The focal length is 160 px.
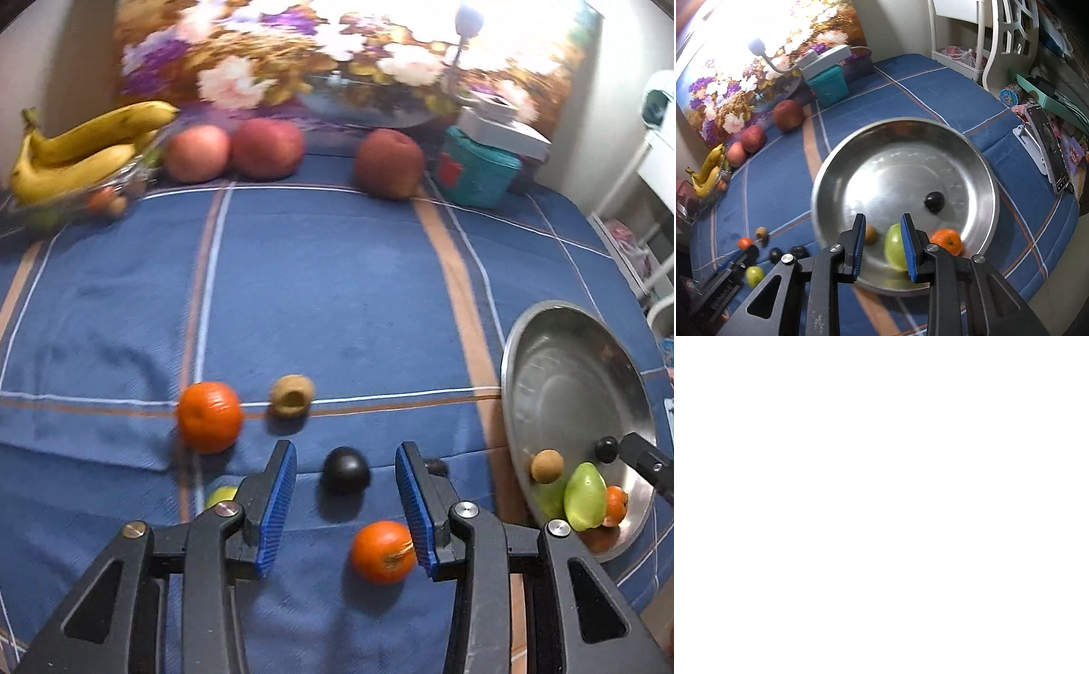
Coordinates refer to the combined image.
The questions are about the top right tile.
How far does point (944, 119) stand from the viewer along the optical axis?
254 millimetres

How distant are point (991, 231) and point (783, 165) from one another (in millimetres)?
348

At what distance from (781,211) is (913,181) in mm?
220

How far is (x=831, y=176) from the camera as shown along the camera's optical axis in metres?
0.21

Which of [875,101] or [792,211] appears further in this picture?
[875,101]

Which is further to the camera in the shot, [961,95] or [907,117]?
[961,95]

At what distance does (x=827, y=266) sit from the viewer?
6.2cm

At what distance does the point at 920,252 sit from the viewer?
74 millimetres

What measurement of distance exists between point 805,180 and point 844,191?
78 mm

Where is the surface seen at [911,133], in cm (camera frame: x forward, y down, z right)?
(23.0, -6.6, 4.5)

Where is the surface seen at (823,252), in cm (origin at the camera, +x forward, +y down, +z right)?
(7.2, 3.9, -3.0)

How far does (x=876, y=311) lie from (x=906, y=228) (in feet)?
0.45

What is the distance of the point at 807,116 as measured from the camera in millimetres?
330

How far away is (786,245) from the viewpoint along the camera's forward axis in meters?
0.20

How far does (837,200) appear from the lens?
21.1 centimetres

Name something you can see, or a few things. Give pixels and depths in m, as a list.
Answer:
- small brown fruit (871, 234): 0.179 m
- green pear (894, 248): 0.148 m
- dark plum (934, 202): 0.176 m
- steel bowl (857, 144): 0.229 m

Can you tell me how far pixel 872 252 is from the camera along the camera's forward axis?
17.8 cm

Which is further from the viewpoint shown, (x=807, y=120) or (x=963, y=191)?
(x=807, y=120)
